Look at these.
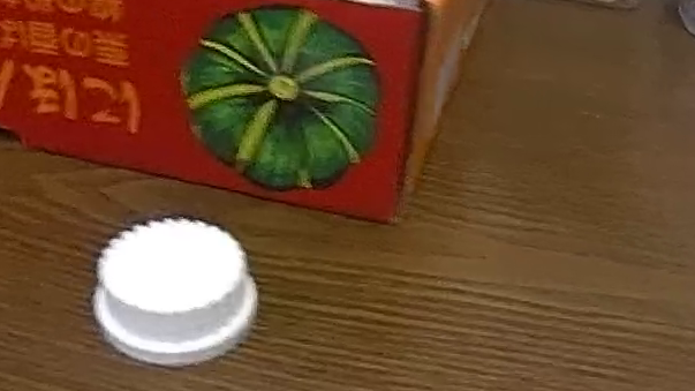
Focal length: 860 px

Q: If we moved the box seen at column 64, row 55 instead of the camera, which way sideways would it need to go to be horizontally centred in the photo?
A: right
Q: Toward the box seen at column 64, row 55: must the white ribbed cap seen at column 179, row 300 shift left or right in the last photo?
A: left
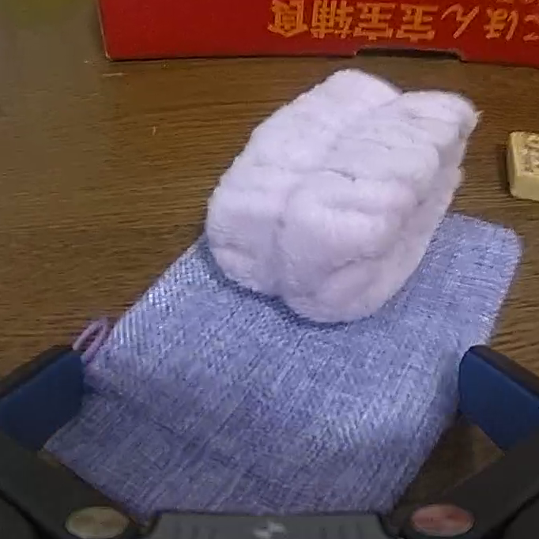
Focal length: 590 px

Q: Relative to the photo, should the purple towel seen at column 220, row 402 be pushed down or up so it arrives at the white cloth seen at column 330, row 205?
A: up
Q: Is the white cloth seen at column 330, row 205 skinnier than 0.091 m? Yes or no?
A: Yes
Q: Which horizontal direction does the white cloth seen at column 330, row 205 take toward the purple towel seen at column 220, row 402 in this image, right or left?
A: left
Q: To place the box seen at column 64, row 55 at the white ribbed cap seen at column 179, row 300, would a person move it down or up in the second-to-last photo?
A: down
